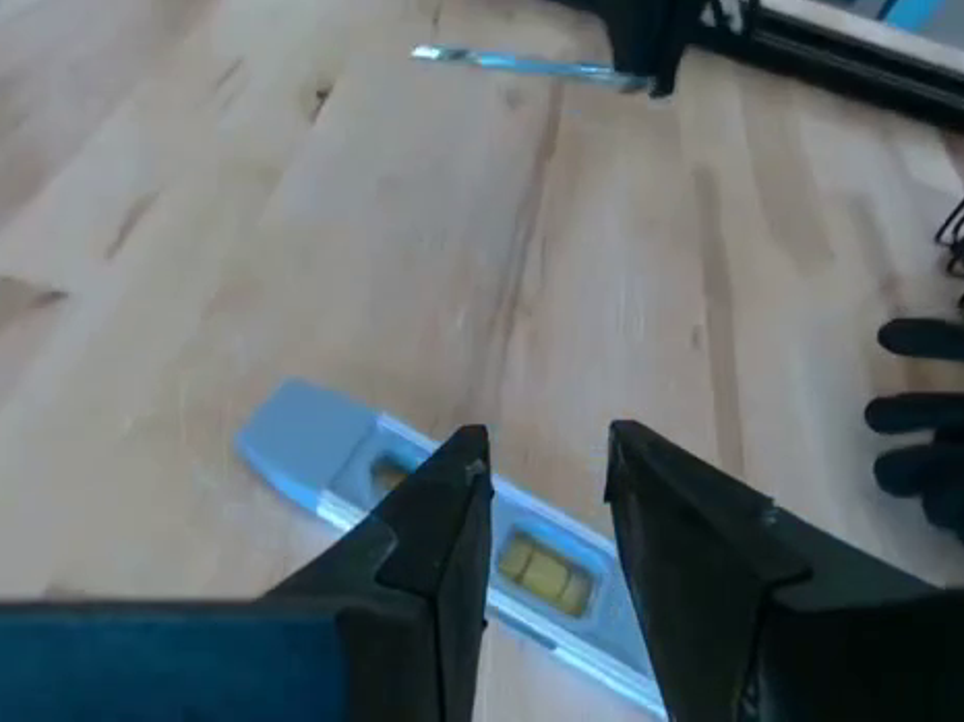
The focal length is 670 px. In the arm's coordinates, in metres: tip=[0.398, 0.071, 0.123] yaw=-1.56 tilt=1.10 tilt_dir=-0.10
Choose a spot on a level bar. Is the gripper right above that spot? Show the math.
Level bar: pixel (532, 567)
Going straight down, the gripper lands at: (418, 681)
Offset right in the picture ≈ 0.033 m
Offset up in the picture ≈ 0.036 m
Picture right, in the arm's axes = (cos(yaw), sin(yaw)) = (cos(-1.56), sin(-1.56)) = (0.011, -1.000)
Picture up, in the arm's axes = (-sin(yaw), cos(yaw)) = (1.000, 0.011)
Move = offset right × picture right + offset up × picture up = 0.033 × (0.011, -1.000) + 0.036 × (1.000, 0.011) = (0.036, -0.033) m
New position = tip + move = (0.398, 0.071) + (0.036, -0.033) = (0.434, 0.038) m
Distance to move = √(0.036² + (-0.033)²) = 0.049 m
Lined up (within 0.02 m)? 0.049 ≥ 0.02, so no
